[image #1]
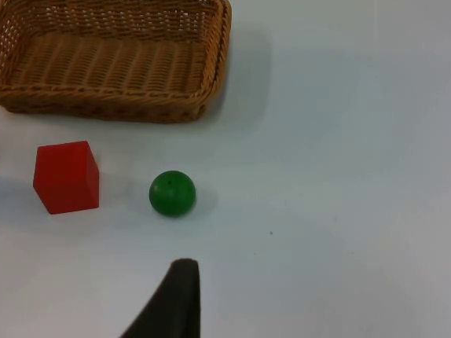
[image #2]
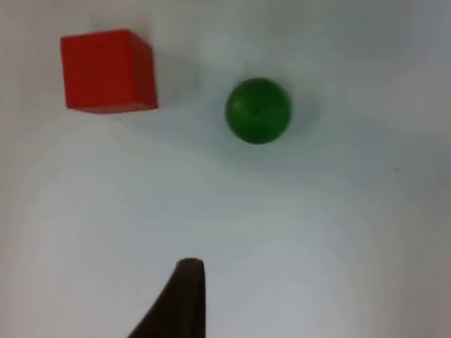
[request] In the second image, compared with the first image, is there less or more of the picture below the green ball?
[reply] More
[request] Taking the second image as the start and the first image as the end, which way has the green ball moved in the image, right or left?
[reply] Left
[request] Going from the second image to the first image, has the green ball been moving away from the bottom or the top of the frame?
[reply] The top
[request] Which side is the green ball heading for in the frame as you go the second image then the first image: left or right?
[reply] Left
